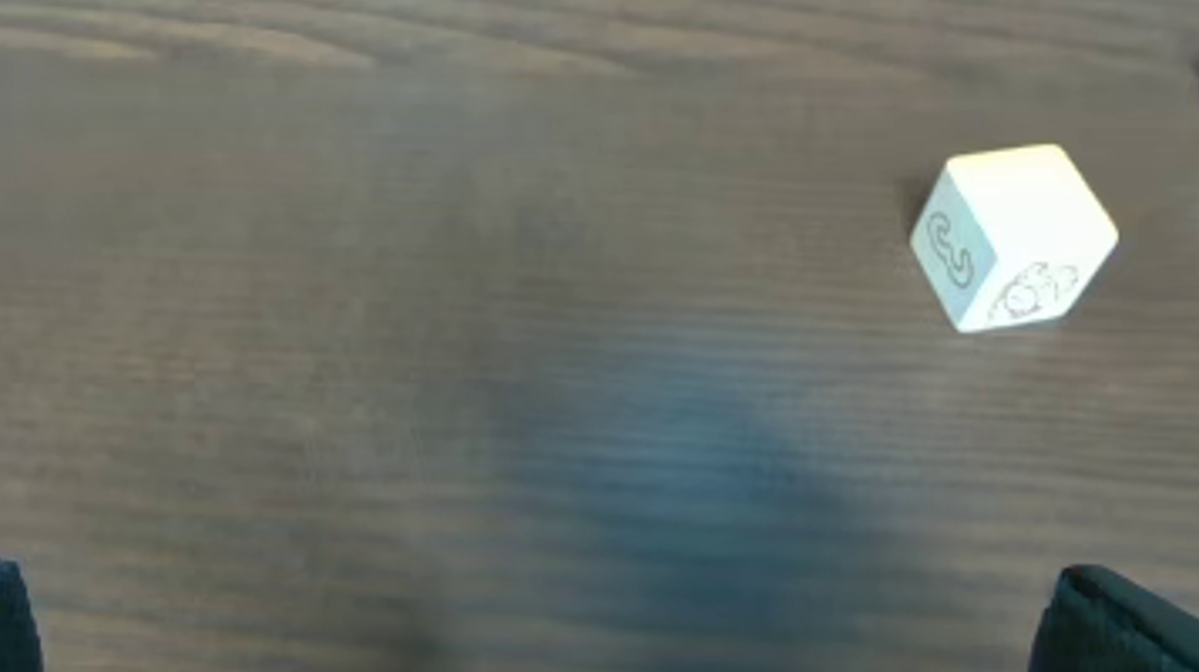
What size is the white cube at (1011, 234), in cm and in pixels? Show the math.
Real size ~ 4.4 cm
Edges: (967, 155), (1056, 316)
Size in pixels = sqrt((1056 - 967)**2 + (316 - 155)**2) = 184 px
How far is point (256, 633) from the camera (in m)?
0.210
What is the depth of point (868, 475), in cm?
23.5
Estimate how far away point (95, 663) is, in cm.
20.6
